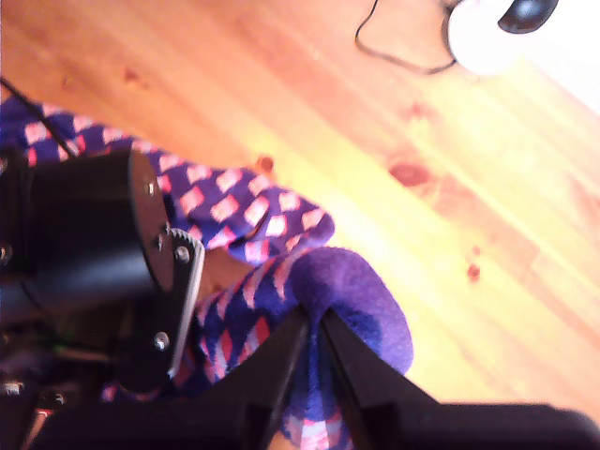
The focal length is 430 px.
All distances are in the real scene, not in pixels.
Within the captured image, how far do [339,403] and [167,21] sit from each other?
0.43 meters

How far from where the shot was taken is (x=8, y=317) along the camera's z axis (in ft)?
0.52

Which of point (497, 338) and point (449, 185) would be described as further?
point (449, 185)

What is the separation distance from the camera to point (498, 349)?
15.27 inches

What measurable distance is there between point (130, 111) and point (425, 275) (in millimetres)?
307

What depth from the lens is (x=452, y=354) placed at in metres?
0.38

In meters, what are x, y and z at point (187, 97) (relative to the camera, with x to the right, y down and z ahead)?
(-0.110, -0.119, 0.400)

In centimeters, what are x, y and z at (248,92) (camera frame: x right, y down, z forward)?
(-5.5, -12.8, 41.3)

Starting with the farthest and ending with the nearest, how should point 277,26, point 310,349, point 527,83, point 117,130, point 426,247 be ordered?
point 527,83 > point 277,26 > point 426,247 > point 117,130 > point 310,349

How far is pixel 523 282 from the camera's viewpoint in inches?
16.14

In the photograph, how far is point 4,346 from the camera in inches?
7.10

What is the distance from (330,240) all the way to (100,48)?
27.7 cm

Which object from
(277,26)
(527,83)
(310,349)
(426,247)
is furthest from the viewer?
(527,83)

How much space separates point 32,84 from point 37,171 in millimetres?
288

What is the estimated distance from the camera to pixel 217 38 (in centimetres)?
42.2

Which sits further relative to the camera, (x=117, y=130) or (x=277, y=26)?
(x=277, y=26)

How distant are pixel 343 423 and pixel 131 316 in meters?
0.14

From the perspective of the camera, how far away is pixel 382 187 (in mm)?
411

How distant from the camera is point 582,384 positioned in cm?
39.2

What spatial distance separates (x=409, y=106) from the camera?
17.38 inches

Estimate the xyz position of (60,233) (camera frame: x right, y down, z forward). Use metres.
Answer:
(-0.083, 0.003, 0.145)

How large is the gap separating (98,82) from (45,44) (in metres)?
0.06
